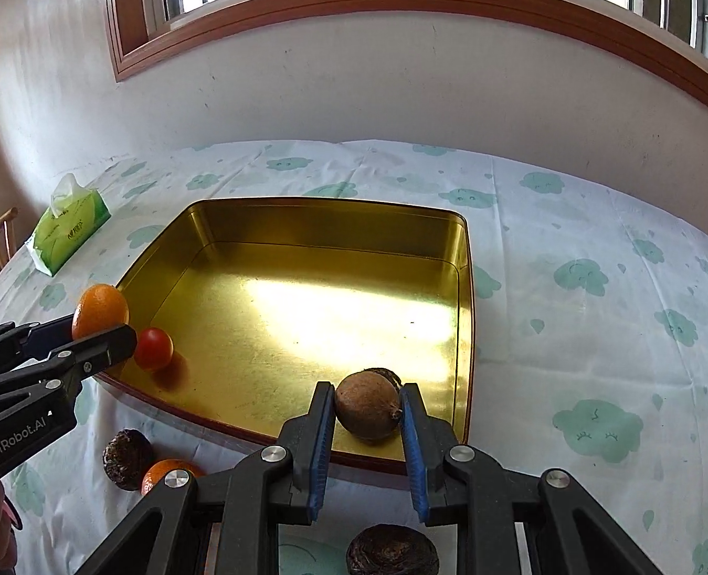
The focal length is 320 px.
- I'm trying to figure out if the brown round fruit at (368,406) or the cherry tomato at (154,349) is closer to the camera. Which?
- the brown round fruit
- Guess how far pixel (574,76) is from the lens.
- 35 centimetres
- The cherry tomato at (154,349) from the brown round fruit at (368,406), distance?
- 16 centimetres
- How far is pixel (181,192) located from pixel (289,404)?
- 36 centimetres
